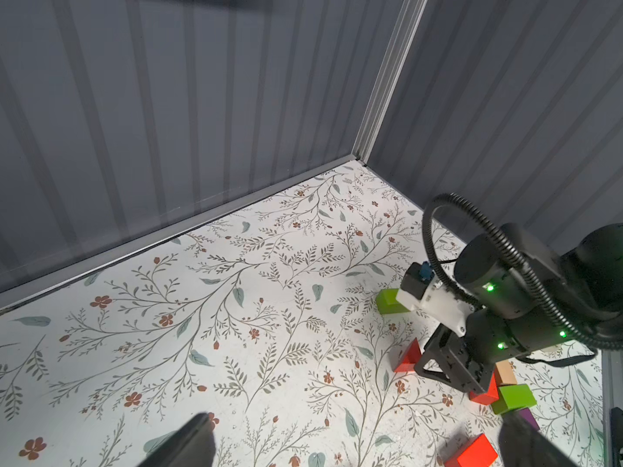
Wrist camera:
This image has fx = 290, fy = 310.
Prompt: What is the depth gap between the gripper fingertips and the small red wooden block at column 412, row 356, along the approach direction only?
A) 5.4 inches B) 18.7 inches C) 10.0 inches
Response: C)

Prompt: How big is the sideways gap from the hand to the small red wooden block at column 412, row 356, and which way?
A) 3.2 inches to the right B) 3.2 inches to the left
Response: A)

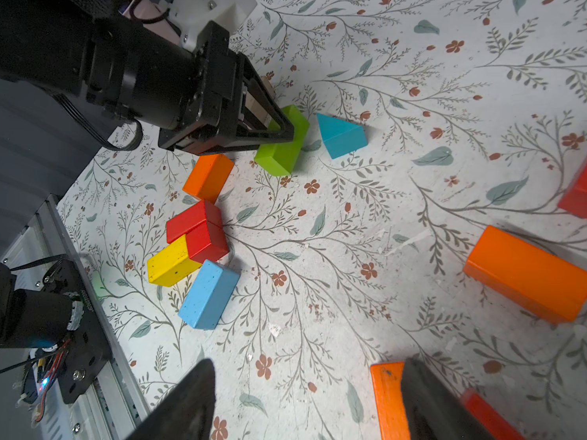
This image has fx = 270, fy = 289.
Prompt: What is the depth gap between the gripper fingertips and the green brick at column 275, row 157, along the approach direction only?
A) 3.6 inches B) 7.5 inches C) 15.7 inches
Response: B)

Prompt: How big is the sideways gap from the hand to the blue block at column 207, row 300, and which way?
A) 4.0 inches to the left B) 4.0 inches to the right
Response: A)

